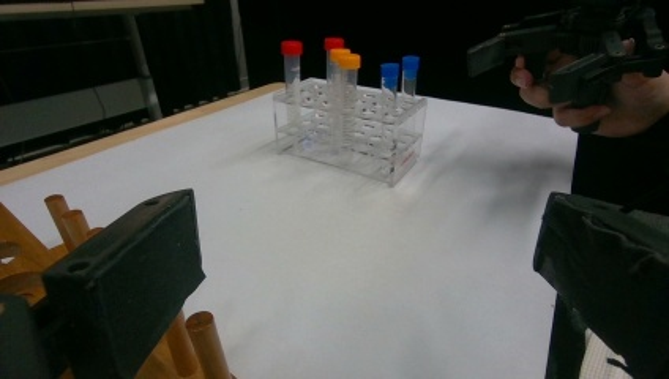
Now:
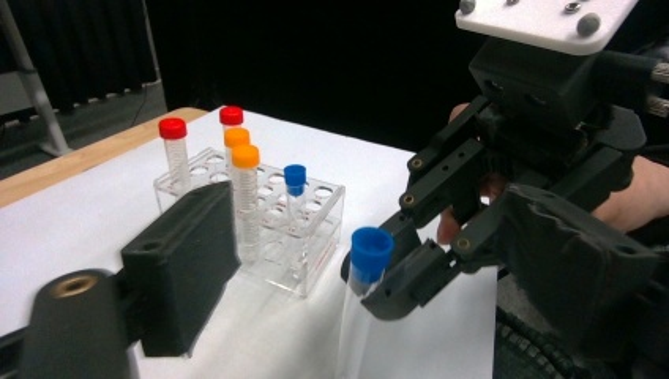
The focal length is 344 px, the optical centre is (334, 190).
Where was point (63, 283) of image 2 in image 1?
on the gripper
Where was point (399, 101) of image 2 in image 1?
[472, 81]
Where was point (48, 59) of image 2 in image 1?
[157, 70]
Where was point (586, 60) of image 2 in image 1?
moved
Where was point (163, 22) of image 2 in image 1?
[253, 28]
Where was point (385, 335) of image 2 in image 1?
[463, 212]
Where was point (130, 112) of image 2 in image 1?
hidden
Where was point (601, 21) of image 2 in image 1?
out of view
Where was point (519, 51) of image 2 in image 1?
moved
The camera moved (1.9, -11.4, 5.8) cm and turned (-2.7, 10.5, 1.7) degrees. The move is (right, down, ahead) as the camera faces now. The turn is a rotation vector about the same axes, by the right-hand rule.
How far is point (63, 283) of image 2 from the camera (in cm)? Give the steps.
In image 1: it moves with the camera, so can't triangulate
Depth: about 6.5 cm
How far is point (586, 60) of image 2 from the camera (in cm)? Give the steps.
In image 1: it moved, so can't triangulate
Depth: about 11.5 cm
